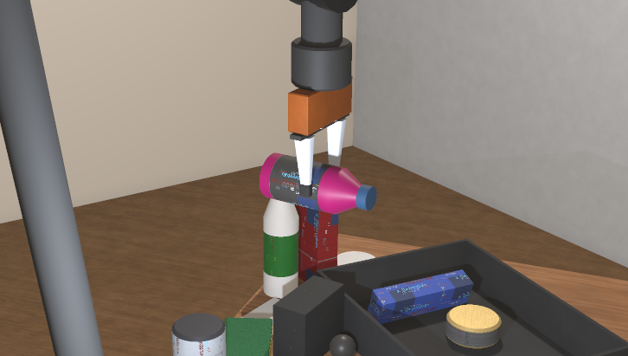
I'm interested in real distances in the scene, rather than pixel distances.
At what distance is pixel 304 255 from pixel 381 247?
0.217 meters

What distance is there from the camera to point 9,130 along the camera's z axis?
2.760 feet

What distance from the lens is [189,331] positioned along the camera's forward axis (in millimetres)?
1252

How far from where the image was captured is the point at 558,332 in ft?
4.723

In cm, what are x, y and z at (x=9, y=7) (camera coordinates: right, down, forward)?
(-26.2, -14.7, 79.4)

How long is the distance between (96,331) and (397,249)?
0.893 m

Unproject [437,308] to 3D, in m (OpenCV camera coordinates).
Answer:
(0.205, 0.217, 1.538)

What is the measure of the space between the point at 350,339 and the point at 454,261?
32.9 centimetres

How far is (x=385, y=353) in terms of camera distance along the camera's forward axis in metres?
1.337

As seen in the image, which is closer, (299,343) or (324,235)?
(299,343)

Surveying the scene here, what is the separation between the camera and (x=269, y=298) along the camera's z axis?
5.165 ft

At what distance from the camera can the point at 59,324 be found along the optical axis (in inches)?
36.63

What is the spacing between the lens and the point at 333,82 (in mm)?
1075

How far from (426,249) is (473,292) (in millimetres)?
111

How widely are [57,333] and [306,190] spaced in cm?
34.5

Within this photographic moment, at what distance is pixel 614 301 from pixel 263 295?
0.602m

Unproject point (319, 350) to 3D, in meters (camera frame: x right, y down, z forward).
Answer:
(0.008, 0.259, 1.390)

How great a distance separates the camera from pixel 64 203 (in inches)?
34.89

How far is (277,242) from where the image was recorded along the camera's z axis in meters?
1.539
